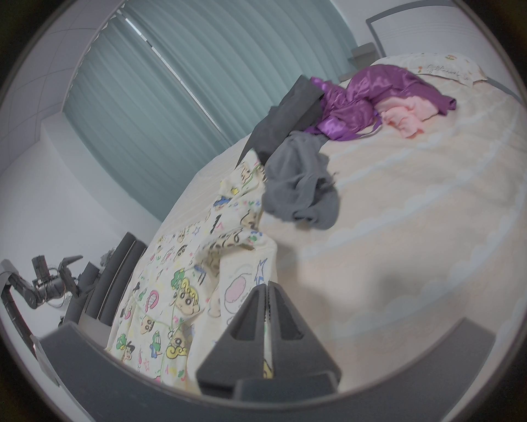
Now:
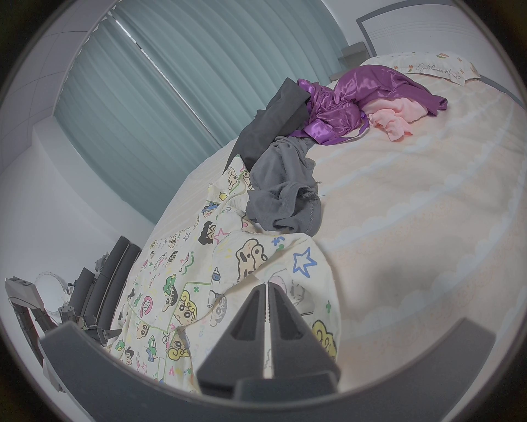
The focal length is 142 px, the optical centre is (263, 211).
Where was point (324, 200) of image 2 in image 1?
[341, 192]
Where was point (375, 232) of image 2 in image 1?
[394, 223]
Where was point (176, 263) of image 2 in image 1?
[185, 256]
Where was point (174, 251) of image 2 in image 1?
[183, 245]
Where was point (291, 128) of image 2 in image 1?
[306, 124]
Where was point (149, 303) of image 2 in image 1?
[155, 298]
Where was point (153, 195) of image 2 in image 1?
[161, 192]
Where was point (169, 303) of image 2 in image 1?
[176, 298]
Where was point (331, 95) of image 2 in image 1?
[345, 93]
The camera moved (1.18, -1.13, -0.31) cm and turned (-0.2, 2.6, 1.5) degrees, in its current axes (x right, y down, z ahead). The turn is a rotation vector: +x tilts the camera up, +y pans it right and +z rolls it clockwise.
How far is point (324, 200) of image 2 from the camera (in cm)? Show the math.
In image 1: (341, 192)
Lens distortion: too large to triangulate
Depth by eye: about 16.7 cm
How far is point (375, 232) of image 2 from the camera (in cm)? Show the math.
In image 1: (394, 223)
Lens distortion: too large to triangulate
Depth by eye: about 10.8 cm
